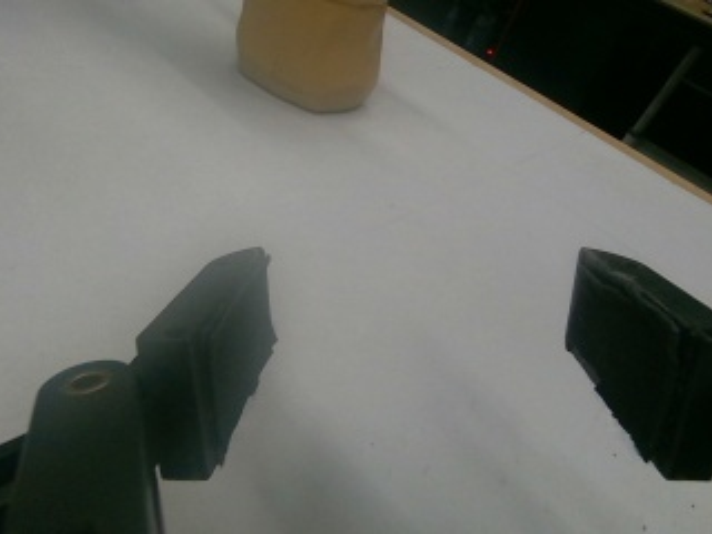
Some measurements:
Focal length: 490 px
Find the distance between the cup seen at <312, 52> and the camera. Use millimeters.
about 252mm
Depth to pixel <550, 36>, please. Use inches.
about 62.1in
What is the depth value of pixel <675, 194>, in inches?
about 13.7in
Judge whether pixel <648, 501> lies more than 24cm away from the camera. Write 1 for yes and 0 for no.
0
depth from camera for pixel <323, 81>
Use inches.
about 10.3in
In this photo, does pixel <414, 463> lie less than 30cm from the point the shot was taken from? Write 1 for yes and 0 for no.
1
